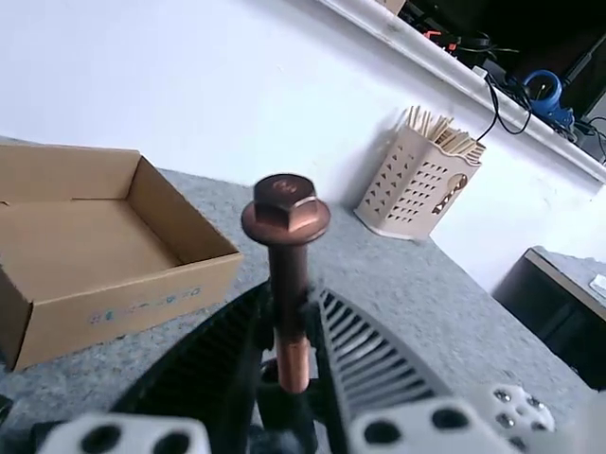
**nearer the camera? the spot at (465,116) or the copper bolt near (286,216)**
the copper bolt near (286,216)

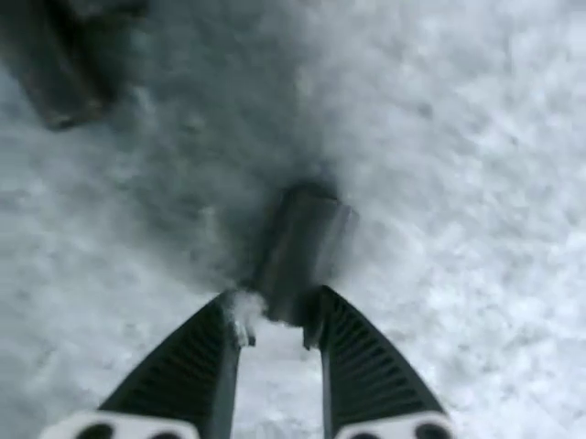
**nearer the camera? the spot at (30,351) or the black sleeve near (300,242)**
the black sleeve near (300,242)

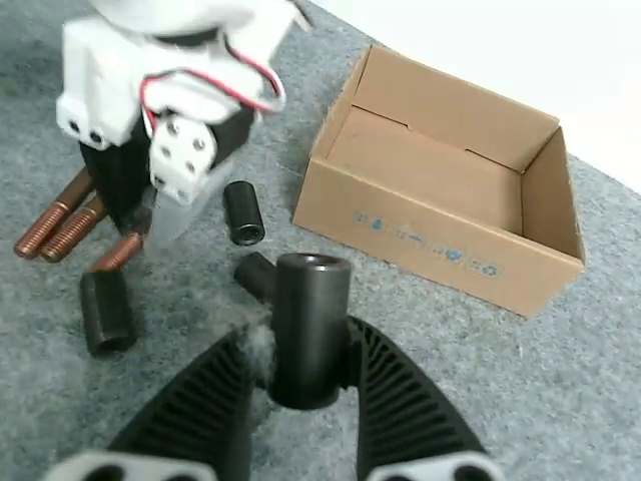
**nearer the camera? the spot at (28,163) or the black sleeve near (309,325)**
the black sleeve near (309,325)

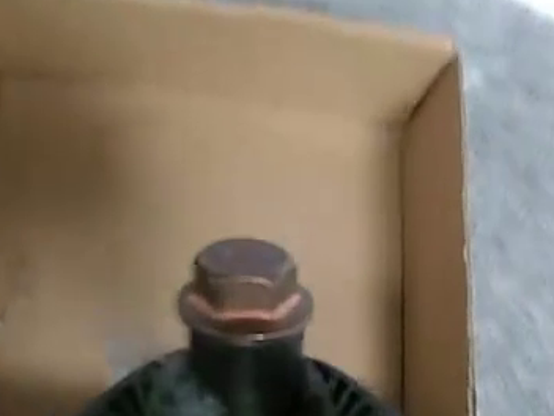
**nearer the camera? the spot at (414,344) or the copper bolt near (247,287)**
the copper bolt near (247,287)

